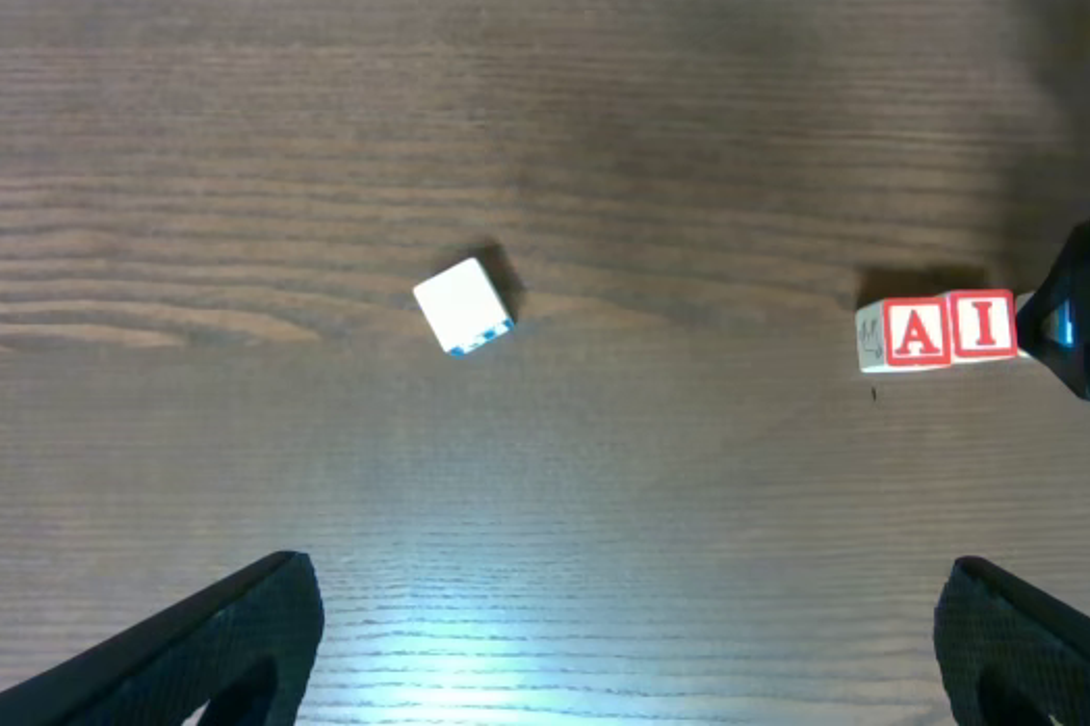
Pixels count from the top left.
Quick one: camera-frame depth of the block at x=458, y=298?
around 28.2 centimetres

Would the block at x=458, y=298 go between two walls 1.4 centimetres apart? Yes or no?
no

